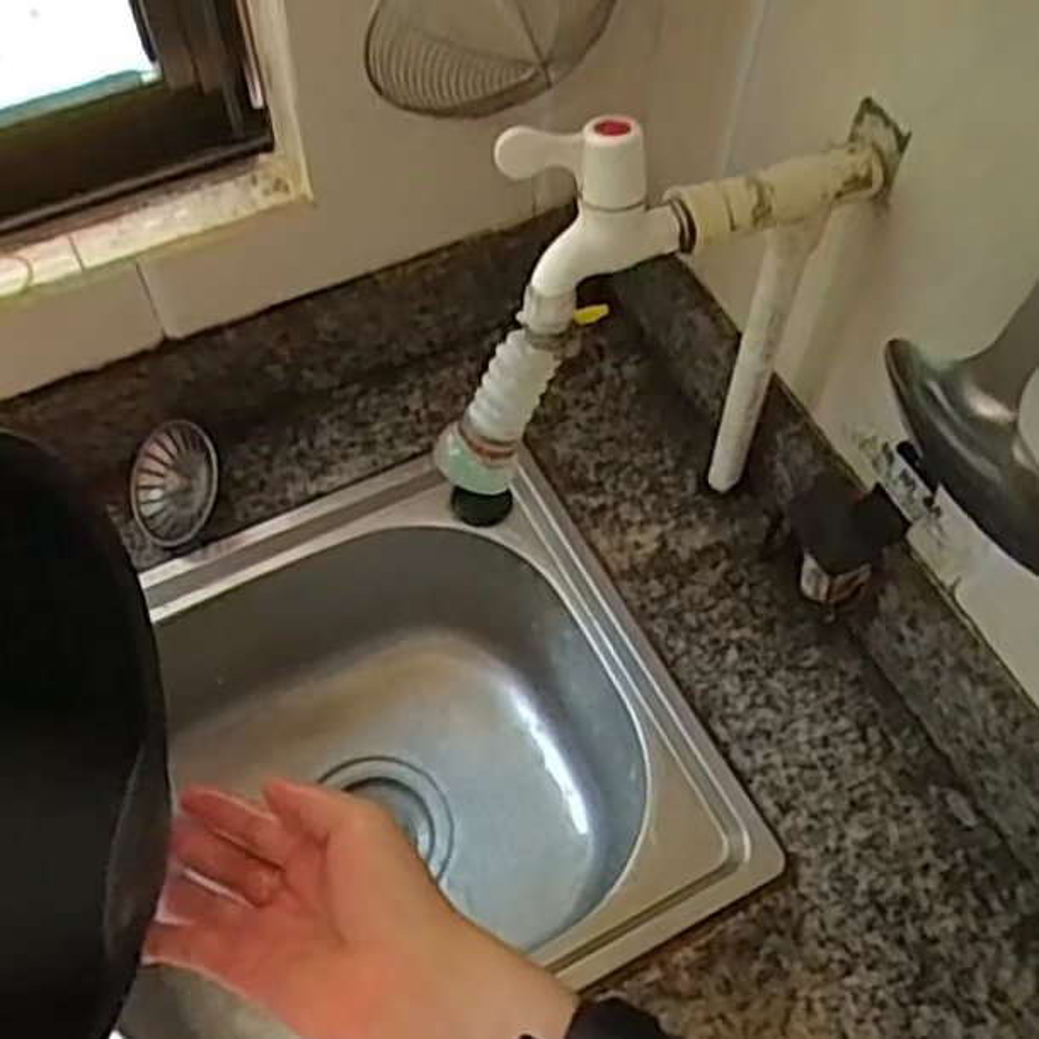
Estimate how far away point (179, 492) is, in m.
0.656
